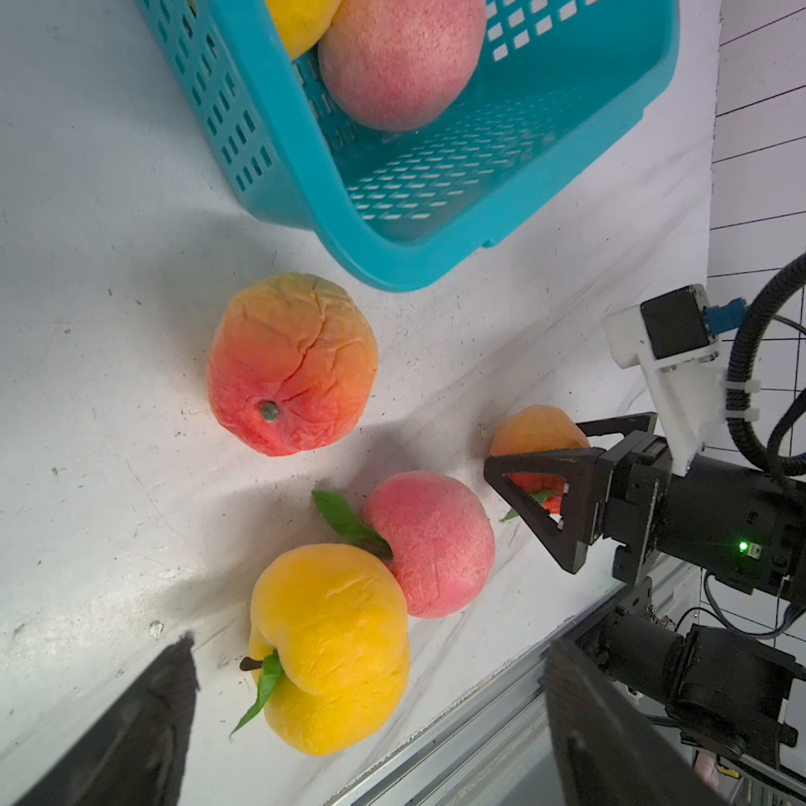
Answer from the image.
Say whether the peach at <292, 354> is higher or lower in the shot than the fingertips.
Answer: higher
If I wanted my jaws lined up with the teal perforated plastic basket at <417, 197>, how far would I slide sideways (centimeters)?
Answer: right by 2.4
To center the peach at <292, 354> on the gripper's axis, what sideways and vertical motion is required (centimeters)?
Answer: left by 2.2, then up by 3.0
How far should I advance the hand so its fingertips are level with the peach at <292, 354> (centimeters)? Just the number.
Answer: 8.9
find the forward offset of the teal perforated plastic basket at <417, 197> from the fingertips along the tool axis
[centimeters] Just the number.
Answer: 12.9
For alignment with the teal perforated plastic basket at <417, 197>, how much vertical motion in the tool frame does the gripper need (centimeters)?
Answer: up by 7.6
